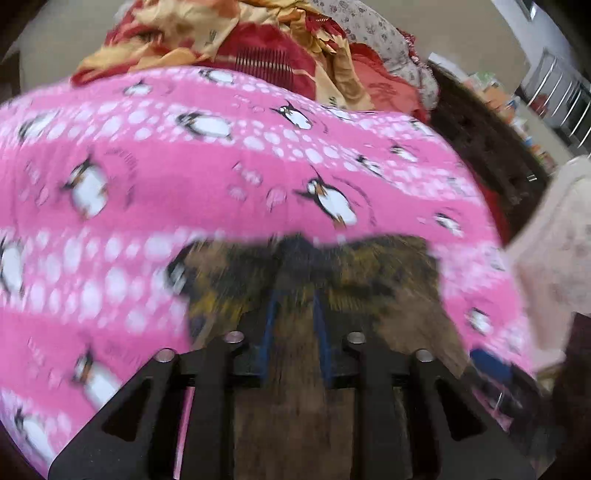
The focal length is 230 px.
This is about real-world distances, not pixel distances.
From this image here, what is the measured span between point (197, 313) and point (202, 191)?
0.083m

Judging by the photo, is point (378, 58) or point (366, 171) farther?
point (378, 58)

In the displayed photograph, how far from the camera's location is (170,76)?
20.1 centimetres

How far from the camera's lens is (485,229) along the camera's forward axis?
29.0cm

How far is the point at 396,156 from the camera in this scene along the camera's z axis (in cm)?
30.7

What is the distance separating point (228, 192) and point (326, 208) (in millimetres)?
78

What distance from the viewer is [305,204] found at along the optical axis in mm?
175

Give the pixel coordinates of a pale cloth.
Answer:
[554,259]

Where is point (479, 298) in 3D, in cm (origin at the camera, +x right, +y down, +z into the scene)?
(25.3, 7.7, 22.5)

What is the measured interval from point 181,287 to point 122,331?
49 mm

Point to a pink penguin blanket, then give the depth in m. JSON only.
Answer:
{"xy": [185, 185], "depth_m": 0.146}

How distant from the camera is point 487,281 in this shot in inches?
9.30

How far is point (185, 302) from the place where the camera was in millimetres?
119

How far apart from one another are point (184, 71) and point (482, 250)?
495mm

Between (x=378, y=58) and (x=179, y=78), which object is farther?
(x=378, y=58)

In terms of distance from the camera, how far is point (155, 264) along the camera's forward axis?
0.121 meters

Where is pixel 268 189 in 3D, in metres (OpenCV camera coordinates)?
(-0.018, -0.040, 0.169)

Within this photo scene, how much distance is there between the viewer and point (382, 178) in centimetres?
24.4
